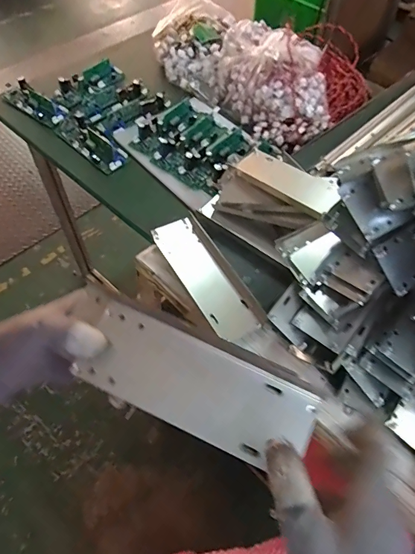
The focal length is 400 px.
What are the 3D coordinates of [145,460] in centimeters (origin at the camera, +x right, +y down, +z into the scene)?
(-17.5, 51.9, 111.9)

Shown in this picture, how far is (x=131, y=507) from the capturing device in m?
1.042

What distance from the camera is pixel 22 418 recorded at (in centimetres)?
117.2

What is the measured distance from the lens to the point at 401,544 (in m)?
0.249

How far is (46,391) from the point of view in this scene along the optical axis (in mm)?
1212

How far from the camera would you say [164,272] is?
21.21 inches

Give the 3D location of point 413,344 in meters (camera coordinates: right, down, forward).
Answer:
(0.230, 0.075, 0.442)

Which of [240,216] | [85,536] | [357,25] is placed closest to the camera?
[240,216]

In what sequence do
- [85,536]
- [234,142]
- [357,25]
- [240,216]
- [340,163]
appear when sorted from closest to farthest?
[340,163] → [240,216] → [234,142] → [85,536] → [357,25]

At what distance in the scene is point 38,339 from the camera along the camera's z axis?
0.306 meters

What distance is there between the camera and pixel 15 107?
877 mm

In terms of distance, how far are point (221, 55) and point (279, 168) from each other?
1.396 ft

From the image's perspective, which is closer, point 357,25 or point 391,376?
point 391,376

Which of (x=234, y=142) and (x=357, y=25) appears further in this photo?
(x=357, y=25)

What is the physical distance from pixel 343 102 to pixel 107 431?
3.468 ft

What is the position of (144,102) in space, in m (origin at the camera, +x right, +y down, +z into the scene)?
(-0.136, -0.375, 0.853)

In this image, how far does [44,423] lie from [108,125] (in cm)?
86.7

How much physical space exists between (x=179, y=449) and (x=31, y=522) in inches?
16.46

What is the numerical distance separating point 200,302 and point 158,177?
1.127ft

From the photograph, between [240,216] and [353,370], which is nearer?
[353,370]

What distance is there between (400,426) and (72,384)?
1.031m

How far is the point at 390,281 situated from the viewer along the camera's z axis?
43.1 centimetres

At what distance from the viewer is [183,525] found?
39.38 inches
